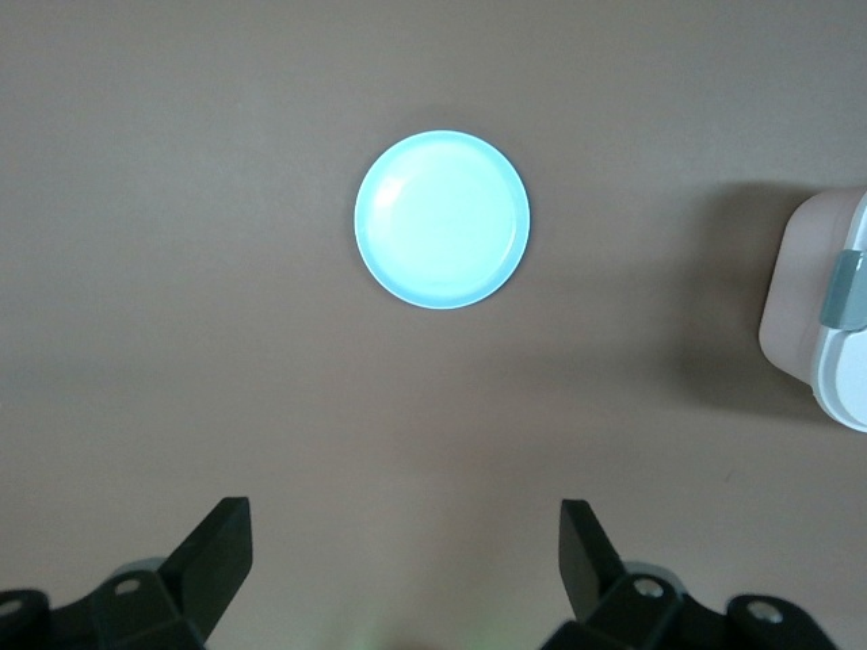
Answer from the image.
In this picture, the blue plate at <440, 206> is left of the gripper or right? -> My answer: right.
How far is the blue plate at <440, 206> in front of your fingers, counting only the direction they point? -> 41.6 cm along the approach axis.
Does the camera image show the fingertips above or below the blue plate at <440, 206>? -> The fingertips appear below the blue plate at <440, 206> in the camera image.
